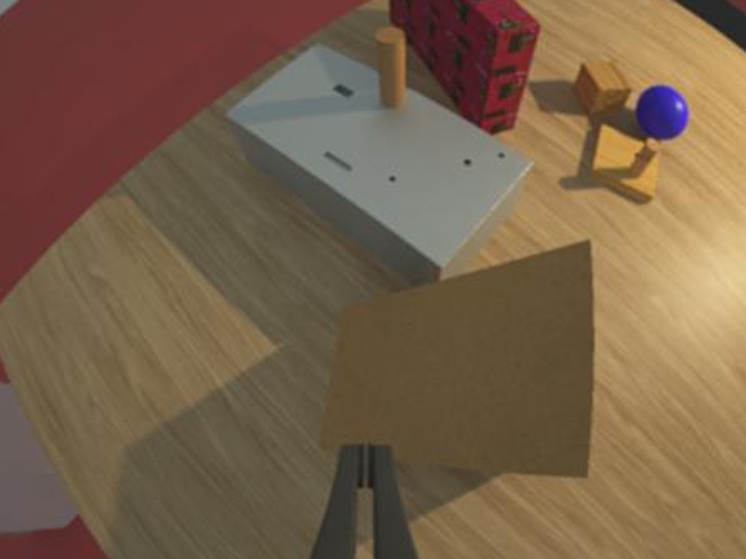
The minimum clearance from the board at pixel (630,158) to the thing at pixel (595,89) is 0.7 inches.
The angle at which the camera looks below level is 67°.
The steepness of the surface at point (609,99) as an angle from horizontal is 90°.
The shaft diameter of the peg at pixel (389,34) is 0.8 inches.
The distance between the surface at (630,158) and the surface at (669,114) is 2.4 inches.
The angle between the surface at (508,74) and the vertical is 0°.
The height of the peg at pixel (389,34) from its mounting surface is 2.5 inches.
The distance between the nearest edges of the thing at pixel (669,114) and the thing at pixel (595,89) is 0.4 inches.
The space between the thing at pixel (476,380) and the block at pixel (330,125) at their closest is 0.5 inches.
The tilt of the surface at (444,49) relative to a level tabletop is 90°.
